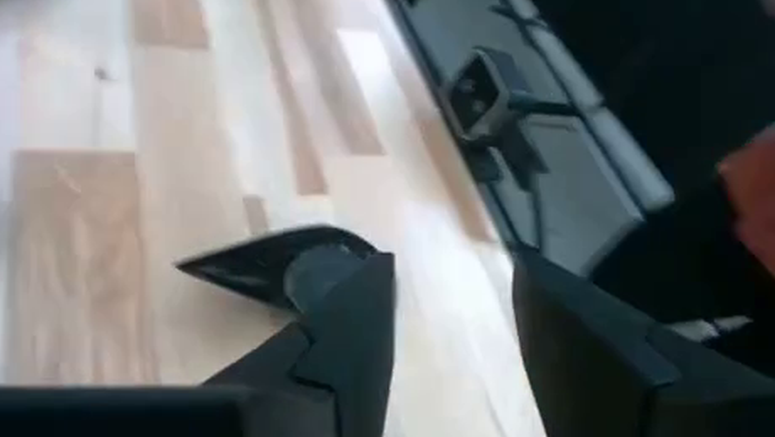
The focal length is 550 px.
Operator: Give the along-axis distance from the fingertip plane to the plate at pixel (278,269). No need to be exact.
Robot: About 4 in along the axis.
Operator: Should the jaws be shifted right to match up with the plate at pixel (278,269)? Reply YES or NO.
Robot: NO
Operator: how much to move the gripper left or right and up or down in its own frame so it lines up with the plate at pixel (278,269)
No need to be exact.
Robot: Shift 3 in left and 2 in down.
